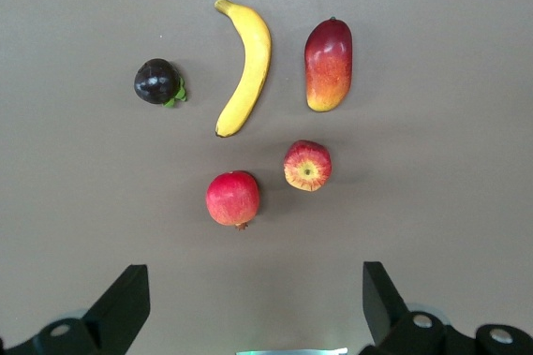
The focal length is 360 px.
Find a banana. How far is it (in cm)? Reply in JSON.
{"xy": [254, 32], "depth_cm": 48.3}
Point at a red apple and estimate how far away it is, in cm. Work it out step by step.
Pixel: (308, 165)
Endpoints: (296, 187), (318, 144)
Size in the image = √((318 - 296)² + (187 - 144)²) = 48 px
Physical size ≈ 6.7 cm
Distance from the camera = focal length · physical size / size in the image = 360 · 6.7 / 48 = 50.2 cm
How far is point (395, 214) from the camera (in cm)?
56.4
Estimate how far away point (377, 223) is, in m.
0.57
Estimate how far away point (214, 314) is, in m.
0.62
